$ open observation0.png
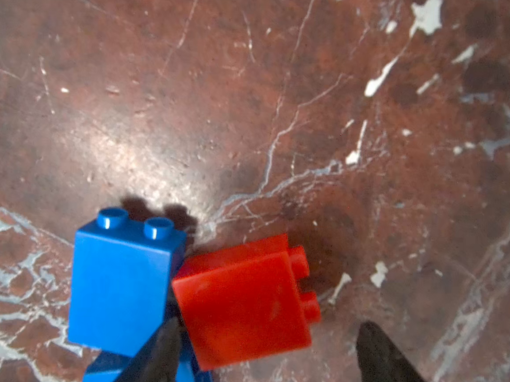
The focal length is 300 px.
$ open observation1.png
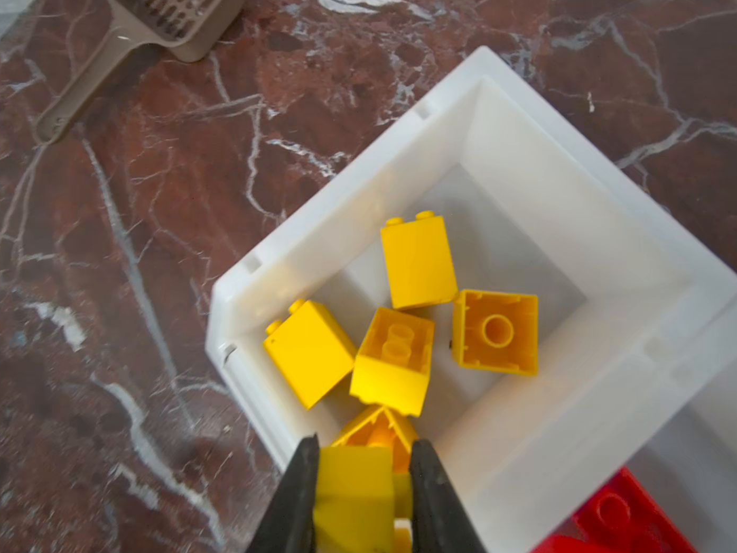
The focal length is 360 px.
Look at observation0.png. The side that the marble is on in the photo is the right.
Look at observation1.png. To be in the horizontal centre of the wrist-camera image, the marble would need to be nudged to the right.
